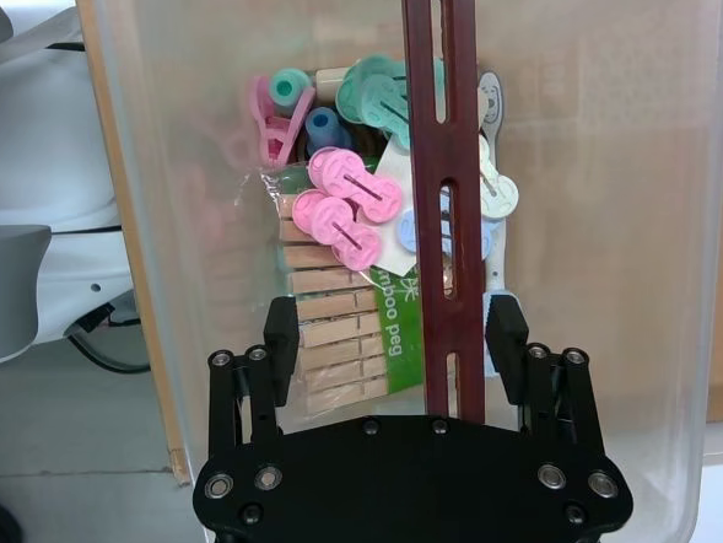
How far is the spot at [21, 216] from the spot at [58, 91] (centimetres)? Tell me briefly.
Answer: Measured in 3D, the distance from the spot at [21, 216] to the spot at [58, 91] is 11.5 centimetres.
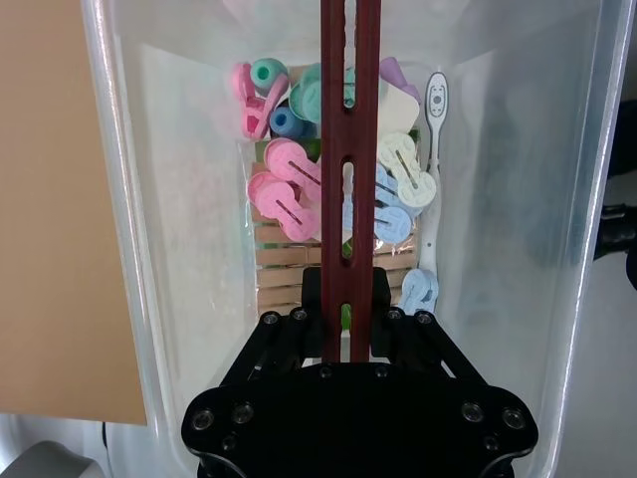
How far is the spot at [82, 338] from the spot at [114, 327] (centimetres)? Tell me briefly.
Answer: Measured in 3D, the distance from the spot at [82, 338] to the spot at [114, 327] is 4.5 centimetres.
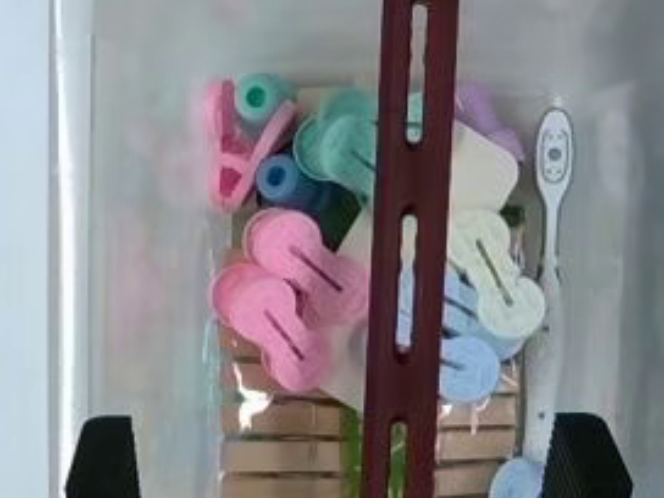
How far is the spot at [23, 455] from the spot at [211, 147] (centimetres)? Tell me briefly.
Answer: Measured in 3D, the distance from the spot at [23, 455] to the spot at [211, 147] is 17.2 centimetres.
